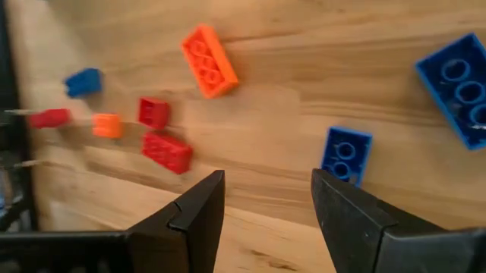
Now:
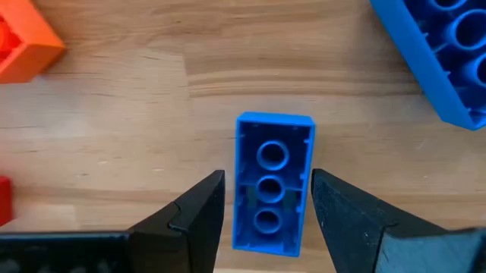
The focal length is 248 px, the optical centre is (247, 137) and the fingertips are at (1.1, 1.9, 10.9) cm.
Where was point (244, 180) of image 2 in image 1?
[326, 163]
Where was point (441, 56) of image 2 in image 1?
[452, 105]
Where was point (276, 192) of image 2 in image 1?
[343, 172]
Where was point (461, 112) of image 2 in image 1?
[463, 139]
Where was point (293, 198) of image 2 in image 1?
[353, 176]
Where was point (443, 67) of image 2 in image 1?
[450, 112]
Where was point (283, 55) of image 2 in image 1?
[359, 96]
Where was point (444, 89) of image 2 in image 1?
[453, 124]
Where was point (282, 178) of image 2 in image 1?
[348, 165]
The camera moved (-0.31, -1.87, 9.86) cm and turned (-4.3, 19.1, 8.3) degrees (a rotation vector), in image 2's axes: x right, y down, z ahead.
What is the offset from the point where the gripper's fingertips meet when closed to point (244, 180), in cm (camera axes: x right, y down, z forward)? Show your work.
In image 1: (326, 163)
Lens distortion: small
Corrected for the turn = (326, 163) rotated by (4.3, -19.1, -8.3) degrees = (242, 138)
Shift in y = 138 - 180 = -42 px
Pixels from centre = 138 - 137 = 1 px
Depth = (focal length × move down - pixels from centre × move ahead) / shift = (248 × (-1.87) - 1 × 9.86) / (-42) = (-463.76 - 9.86) / (-42) = -473.62 / (-42) = 11.3 cm
Right of the camera = (x - centre x) × depth / focal length = (244 - 247) × 11.3 / 248 = -0.1 cm
Down from the camera = (y - centre y) × depth / focal length = (180 - 137) × 11.3 / 248 = 2.0 cm
Offset = (right, down, depth) - fingertips = (-0.1, 2.0, 11.3) - (1.1, 1.9, 10.9) = (-1.2, 0.1, 0.4) cm
Is that point where the fingertips would close? yes
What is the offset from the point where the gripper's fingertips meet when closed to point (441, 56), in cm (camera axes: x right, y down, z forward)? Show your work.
In image 1: (452, 105)
Lens distortion: small
Corrected for the turn = (452, 105) rotated by (4.3, -19.1, -8.3) degrees = (335, 74)
Shift in x = 335 - 441 = -106 px
Pixels from centre = 335 - 247 = 88 px
Depth = (focal length × move right - pixels from centre × move ahead) / shift = (248 × (-0.31) - 88 × 9.86) / (-106) = (-76.88 - 867.68) / (-106) = -944.56 / (-106) = 8.9 cm
Right of the camera = (x - centre x) × depth / focal length = (441 - 247) × 8.9 / 248 = 7.0 cm
Down from the camera = (y - centre y) × depth / focal length = (56 - 137) × 8.9 / 248 = -2.9 cm
Offset = (right, down, depth) - fingertips = (7.0, -2.9, 8.9) - (1.1, 1.9, 10.9) = (5.9, -4.8, -2.0) cm
Is that point where the fingertips would close? no
